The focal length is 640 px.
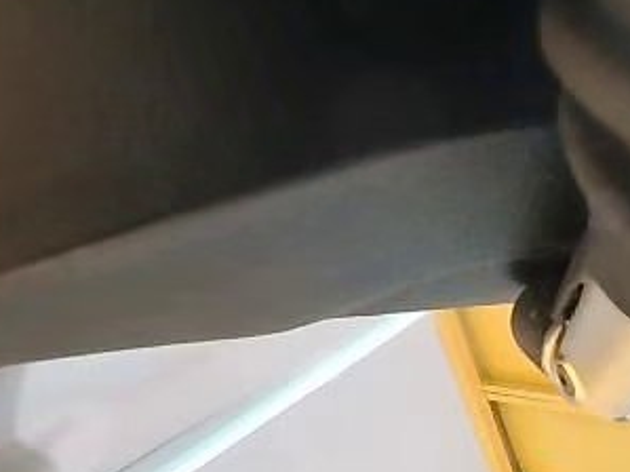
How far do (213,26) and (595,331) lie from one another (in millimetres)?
60

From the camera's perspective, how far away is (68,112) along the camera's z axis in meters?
0.075

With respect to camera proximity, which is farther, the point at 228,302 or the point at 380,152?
the point at 228,302

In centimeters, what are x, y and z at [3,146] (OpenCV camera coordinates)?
(-3.2, -0.9, 7.6)

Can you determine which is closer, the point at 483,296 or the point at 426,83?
the point at 426,83

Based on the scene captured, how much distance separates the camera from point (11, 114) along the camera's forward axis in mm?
76

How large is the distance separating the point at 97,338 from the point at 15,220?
0.031 metres

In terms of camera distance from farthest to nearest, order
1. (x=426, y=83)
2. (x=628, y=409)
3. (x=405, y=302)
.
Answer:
(x=405, y=302)
(x=628, y=409)
(x=426, y=83)

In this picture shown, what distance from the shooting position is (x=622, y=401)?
9.1cm

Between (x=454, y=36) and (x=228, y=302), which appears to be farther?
(x=228, y=302)

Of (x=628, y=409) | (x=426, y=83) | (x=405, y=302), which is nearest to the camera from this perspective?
(x=426, y=83)

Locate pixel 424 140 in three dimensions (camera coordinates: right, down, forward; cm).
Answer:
(1.2, -1.1, 6.9)

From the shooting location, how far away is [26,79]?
2.98 inches

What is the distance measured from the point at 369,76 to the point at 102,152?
2.9cm

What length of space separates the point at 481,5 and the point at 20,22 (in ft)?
0.162

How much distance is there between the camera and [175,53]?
7.2 centimetres

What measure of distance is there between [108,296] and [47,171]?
0.020m

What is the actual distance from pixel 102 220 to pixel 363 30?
3.5 cm

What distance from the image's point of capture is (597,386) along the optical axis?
3.58 inches

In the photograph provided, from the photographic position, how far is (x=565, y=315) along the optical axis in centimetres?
8.7

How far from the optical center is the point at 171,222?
75mm

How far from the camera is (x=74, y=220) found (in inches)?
2.96

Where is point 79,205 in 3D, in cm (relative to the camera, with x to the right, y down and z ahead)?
(-2.4, -0.3, 7.5)
